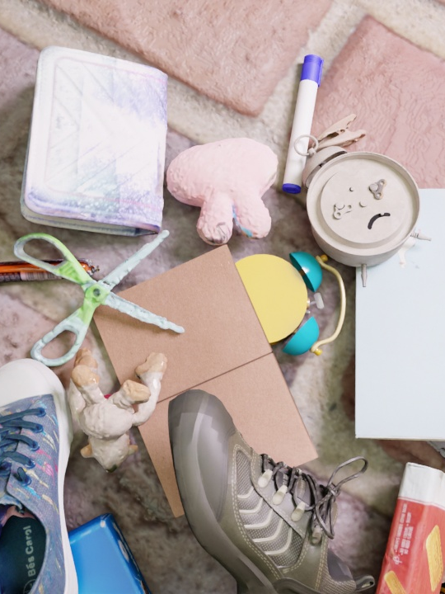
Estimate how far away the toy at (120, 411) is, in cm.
66.6
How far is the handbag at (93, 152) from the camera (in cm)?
70.7
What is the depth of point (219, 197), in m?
0.688
